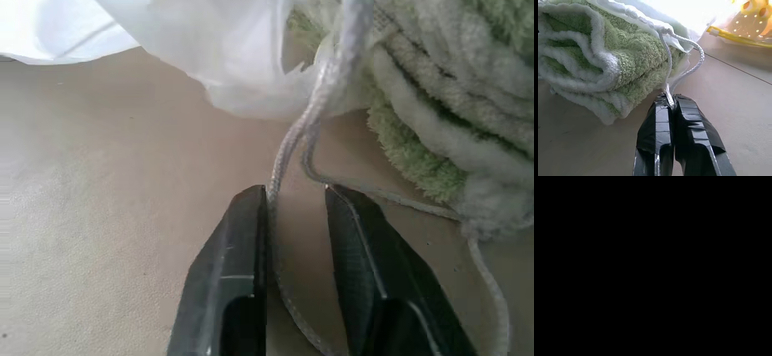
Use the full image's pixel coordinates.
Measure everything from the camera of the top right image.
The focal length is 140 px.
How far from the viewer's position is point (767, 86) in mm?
189

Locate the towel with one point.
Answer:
(593, 69)

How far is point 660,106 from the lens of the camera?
63mm
